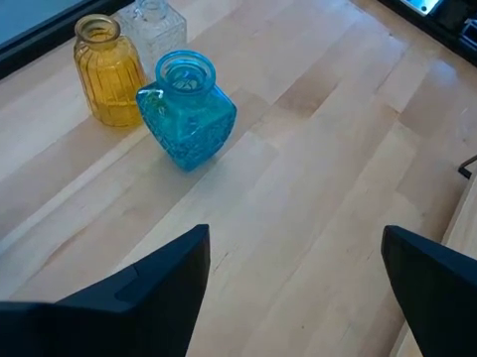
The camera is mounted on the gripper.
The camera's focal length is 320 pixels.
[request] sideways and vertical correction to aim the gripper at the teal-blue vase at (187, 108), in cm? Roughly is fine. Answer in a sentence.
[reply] Lining up the fingers on the teal-blue vase at (187, 108) means moving them 8 centimeters to the left and 2 centimeters up.
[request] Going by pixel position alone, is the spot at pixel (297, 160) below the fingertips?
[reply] No.
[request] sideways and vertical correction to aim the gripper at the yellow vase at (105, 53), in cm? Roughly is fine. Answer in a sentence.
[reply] Lining up the fingers on the yellow vase at (105, 53) means moving them 15 centimeters to the left and 7 centimeters up.
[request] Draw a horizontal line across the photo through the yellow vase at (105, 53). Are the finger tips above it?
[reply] No.
